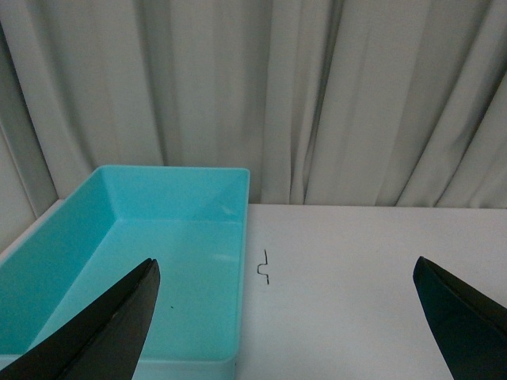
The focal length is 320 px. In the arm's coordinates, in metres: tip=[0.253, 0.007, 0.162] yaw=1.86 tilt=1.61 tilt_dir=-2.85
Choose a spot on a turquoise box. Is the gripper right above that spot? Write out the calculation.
Turquoise box: at (47, 262)
Going straight down, the gripper lands: below the image
Error right in the image: about -0.250 m
Error up in the image: about 0.217 m
Image right, in the arm's axes = (cos(yaw), sin(yaw)) = (cos(1.86), sin(1.86)) = (-0.285, 0.958)
Image up, in the arm's axes = (-sin(yaw), cos(yaw)) = (-0.958, -0.285)
Move = error right * image right + error up * image up = -0.250 * (-0.285, 0.958) + 0.217 * (-0.958, -0.285) = (-0.137, -0.301) m
Target = tip + move = (0.253, 0.007) + (-0.137, -0.301) = (0.116, -0.294) m
Distance to move = sqrt((-0.137)^2 + (-0.301)^2) = 0.331 m
Lined up (within 0.02 m)? 0.331 >= 0.02, so no
